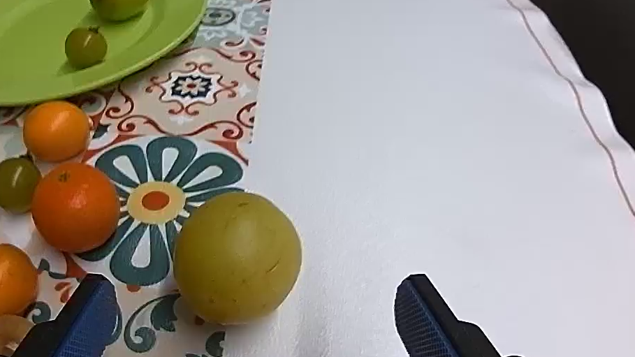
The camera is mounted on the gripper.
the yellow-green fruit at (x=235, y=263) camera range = 142mm
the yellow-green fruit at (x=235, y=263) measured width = 47mm
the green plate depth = 293mm
